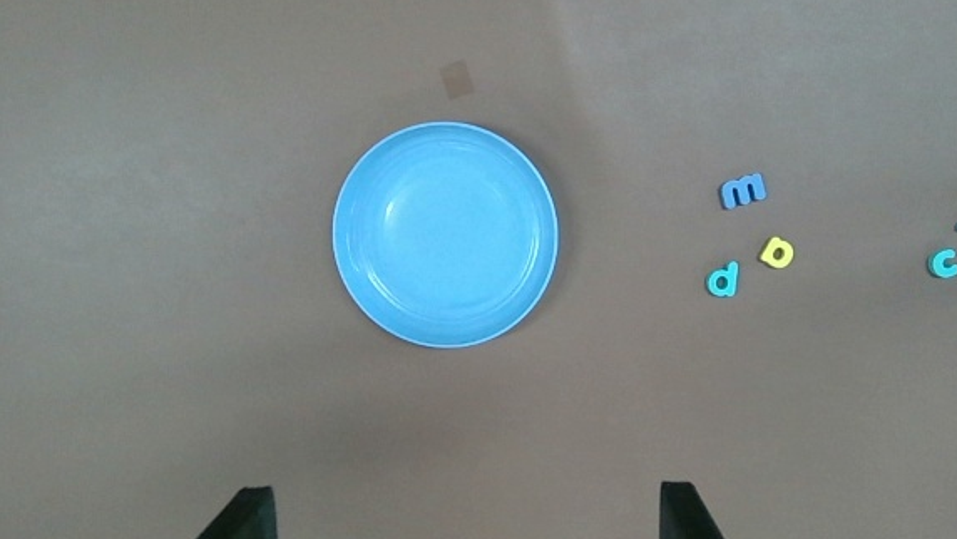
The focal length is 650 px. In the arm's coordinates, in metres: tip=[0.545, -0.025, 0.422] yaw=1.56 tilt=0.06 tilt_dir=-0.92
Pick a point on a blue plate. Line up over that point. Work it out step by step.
Blue plate: pixel (445, 226)
Where the gripper would land: (523, 262)
Error right in the image ≈ -0.068 m
Error up in the image ≈ 0.033 m
Image right, in the arm's axes = (cos(yaw), sin(yaw)) = (cos(1.56), sin(1.56)) = (0.011, 1.000)
Image up, in the arm's axes = (-sin(yaw), cos(yaw)) = (-1.000, 0.011)
Move = error right * image right + error up * image up = -0.068 * (0.011, 1.000) + 0.033 * (-1.000, 0.011) = (-0.034, -0.068) m
New position = tip + move = (0.545, -0.025) + (-0.034, -0.068) = (0.511, -0.093) m
Length of the move = sqrt((-0.034)^2 + (-0.068)^2) = 0.076 m
Lined up already (within 0.02 m)? 0.076 >= 0.02, so no
